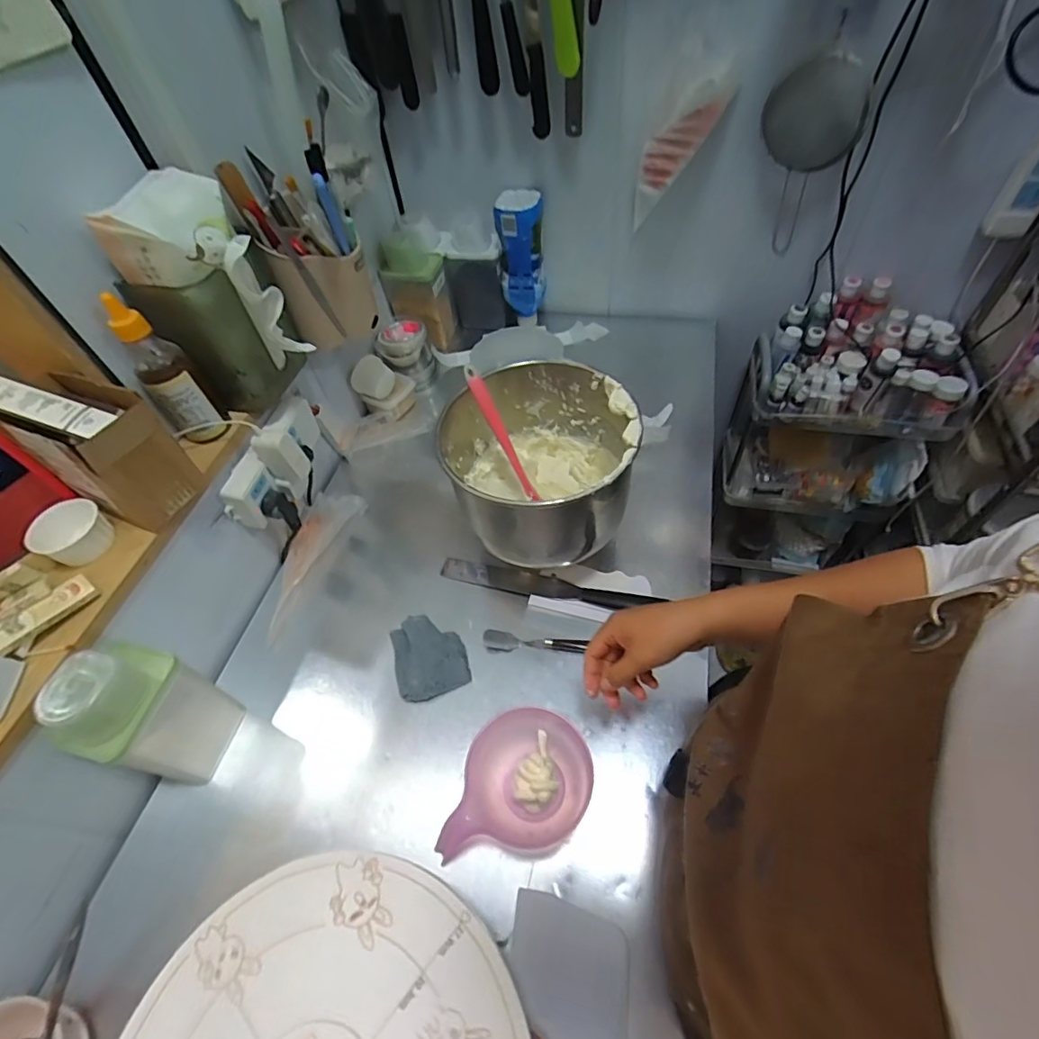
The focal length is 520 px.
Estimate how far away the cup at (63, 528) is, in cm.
52.7
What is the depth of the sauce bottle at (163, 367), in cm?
58.2
